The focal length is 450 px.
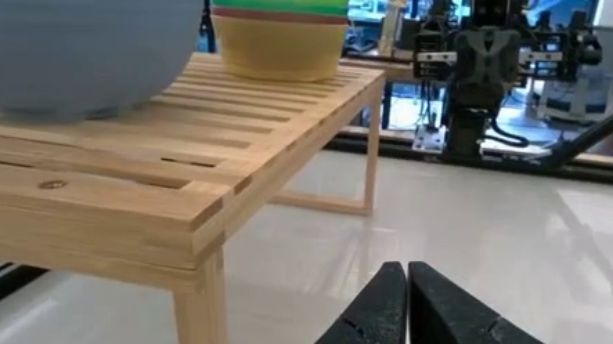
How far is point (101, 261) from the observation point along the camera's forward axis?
161mm

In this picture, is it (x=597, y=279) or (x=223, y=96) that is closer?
(x=223, y=96)

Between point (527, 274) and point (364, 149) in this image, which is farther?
point (364, 149)

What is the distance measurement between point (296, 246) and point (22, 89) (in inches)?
11.91

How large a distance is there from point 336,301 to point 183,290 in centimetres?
25.3

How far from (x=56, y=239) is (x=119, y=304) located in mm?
244

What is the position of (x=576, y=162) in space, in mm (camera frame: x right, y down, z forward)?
(491, -19, 761)

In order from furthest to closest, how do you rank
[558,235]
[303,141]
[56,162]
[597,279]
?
[558,235], [597,279], [303,141], [56,162]

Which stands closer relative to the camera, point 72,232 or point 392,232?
point 72,232

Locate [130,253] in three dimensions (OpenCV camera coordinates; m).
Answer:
(-0.058, 0.028, 0.156)

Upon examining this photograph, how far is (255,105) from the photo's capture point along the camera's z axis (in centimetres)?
29.6

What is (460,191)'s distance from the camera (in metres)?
0.651

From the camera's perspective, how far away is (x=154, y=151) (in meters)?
0.202

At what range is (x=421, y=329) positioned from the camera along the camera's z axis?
0.273 ft

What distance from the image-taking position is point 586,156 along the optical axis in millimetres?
775

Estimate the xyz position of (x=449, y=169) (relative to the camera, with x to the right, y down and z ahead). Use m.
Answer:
(0.245, -0.005, 0.747)

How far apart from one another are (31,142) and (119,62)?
53mm

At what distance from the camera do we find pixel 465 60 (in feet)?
1.766

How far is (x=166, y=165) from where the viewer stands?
0.186 metres

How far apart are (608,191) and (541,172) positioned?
111mm

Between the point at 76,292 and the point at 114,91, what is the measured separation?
0.235 m

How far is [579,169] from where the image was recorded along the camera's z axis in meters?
0.747

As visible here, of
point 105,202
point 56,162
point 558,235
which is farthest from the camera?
point 558,235
